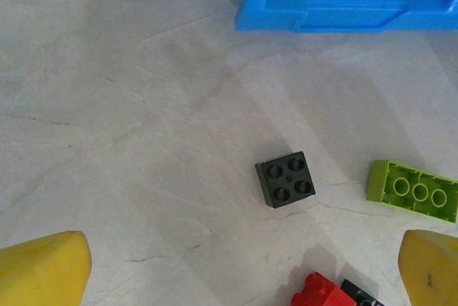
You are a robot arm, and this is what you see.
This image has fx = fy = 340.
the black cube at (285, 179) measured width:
3.4 cm
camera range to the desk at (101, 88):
22.9 cm
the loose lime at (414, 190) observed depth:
25.1 cm
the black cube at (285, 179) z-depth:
22.7 cm
